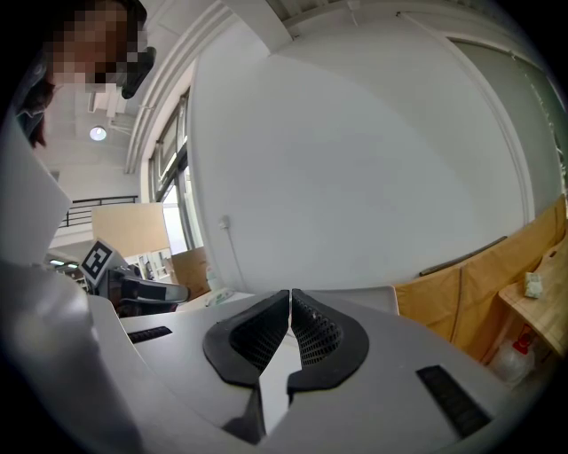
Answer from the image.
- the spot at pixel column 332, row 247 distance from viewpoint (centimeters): 62.9
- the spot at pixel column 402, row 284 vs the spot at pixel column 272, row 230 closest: spot at pixel column 402, row 284
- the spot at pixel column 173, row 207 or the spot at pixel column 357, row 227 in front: spot at pixel column 357, row 227
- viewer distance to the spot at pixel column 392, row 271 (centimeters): 51.1
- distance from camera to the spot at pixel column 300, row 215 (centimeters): 67.9
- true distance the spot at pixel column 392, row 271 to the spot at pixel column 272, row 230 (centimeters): 65.4
